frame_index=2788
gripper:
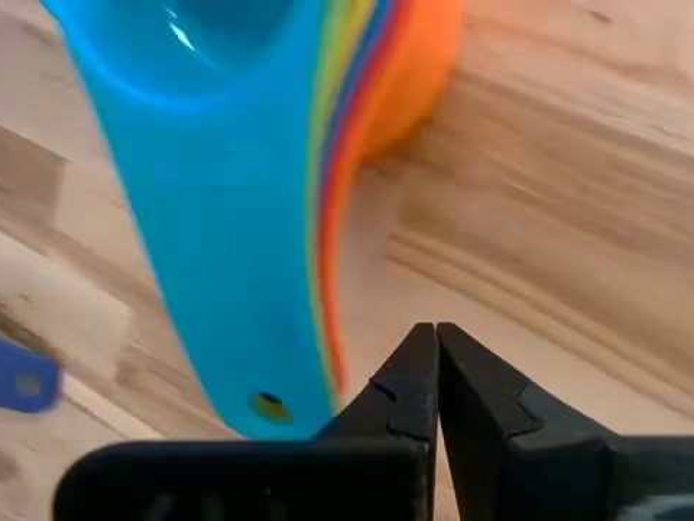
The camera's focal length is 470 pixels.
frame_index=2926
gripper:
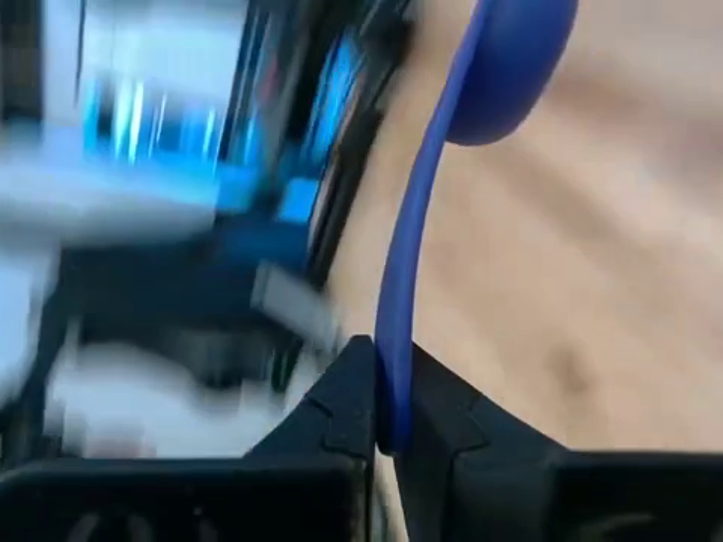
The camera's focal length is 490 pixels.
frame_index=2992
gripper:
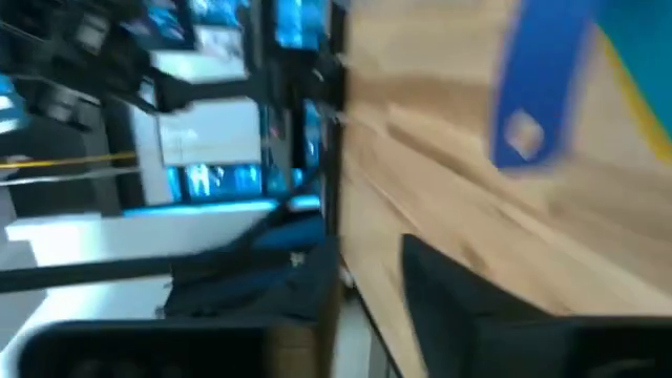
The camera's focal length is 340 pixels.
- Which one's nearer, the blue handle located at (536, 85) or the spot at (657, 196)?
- The spot at (657, 196)
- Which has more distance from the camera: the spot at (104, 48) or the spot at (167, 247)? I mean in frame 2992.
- The spot at (167, 247)
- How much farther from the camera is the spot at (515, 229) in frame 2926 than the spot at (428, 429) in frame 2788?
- 0.298 metres
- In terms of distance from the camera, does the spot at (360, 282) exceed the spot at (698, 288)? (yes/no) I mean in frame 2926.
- Yes
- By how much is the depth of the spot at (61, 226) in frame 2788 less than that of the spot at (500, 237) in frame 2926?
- 0.168 metres
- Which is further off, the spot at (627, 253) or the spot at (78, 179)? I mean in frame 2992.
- The spot at (78, 179)
